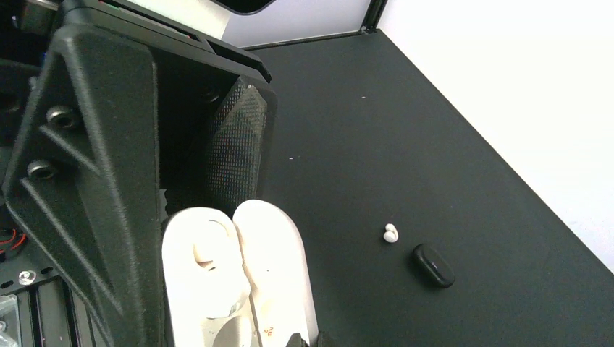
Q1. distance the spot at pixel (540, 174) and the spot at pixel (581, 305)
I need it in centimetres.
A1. 22.7 centimetres or so.

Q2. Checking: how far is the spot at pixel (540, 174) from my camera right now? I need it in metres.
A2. 0.580 metres, roughly.

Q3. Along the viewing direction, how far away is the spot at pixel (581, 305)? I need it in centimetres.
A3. Around 47.4 centimetres.

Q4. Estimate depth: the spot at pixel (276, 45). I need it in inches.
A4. I'd say 26.4 inches.

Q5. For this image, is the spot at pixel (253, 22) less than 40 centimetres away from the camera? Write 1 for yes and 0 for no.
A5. 0

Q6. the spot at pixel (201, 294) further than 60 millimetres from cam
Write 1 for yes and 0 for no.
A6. 1

